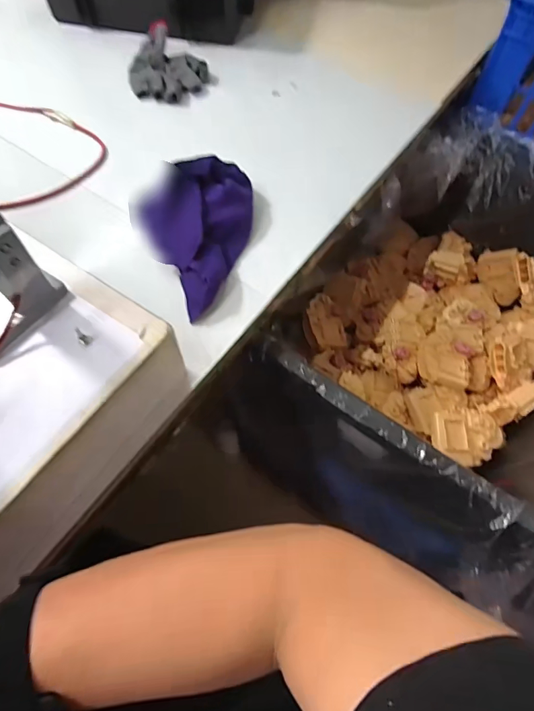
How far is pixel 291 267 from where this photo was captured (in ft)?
1.351

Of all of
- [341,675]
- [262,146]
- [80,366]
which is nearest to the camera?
[341,675]

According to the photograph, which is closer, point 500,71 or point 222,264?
point 222,264

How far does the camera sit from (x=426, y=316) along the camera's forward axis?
0.694m

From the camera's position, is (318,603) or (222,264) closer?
(318,603)

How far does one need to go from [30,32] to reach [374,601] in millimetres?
793

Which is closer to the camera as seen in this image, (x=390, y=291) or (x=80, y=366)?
(x=80, y=366)

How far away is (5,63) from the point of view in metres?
0.548

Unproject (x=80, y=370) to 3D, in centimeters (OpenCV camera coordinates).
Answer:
(-12.6, 1.0, 27.7)

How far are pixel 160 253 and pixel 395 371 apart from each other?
1.258 feet

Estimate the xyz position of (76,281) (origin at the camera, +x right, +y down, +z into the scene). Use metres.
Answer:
(-0.142, -0.055, 0.305)

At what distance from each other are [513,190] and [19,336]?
2.299 ft

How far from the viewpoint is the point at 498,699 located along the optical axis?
0.485 ft

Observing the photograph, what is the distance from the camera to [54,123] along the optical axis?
488mm

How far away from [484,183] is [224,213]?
477 millimetres

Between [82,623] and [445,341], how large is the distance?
1.889 feet

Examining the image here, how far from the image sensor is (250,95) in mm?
544

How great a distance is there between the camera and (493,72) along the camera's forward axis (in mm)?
610

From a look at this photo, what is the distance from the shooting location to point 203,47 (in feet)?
1.879

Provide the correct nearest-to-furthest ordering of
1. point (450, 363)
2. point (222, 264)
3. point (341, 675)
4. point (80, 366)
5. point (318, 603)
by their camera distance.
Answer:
point (341, 675), point (318, 603), point (80, 366), point (222, 264), point (450, 363)

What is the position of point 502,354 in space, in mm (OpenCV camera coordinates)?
(346, -1, 605)

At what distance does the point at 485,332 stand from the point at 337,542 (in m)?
0.558

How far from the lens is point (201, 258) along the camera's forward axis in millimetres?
390
